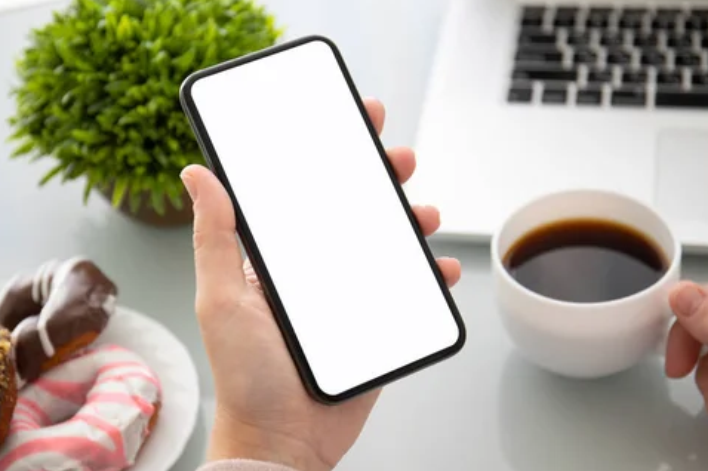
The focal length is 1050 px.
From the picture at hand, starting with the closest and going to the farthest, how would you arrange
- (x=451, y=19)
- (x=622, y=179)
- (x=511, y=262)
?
1. (x=511, y=262)
2. (x=622, y=179)
3. (x=451, y=19)

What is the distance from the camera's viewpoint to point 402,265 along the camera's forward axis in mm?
618

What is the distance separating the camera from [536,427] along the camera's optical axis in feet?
2.28

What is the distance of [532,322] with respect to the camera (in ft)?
2.11

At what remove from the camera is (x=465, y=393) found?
28.3 inches

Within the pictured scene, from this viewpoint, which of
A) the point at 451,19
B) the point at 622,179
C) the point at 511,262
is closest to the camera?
the point at 511,262

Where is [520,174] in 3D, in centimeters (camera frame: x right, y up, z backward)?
(13, 5, -84)

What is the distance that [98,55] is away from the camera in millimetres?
734

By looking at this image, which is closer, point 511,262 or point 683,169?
point 511,262

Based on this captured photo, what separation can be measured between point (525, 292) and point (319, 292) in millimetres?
126

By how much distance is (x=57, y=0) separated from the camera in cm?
108

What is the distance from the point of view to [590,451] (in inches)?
26.6

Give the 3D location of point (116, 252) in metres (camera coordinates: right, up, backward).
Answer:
(-0.19, -0.01, -0.83)

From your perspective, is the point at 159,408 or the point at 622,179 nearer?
the point at 159,408

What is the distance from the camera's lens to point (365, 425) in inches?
27.6

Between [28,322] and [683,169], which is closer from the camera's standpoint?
[28,322]

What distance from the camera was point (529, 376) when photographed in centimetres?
72

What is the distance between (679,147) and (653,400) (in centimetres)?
24

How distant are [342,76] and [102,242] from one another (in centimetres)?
30

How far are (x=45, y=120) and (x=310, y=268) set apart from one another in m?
0.27

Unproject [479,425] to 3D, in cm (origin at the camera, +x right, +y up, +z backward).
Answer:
(8, -12, -70)

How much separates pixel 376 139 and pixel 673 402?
27 centimetres

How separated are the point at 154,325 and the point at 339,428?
0.16 meters
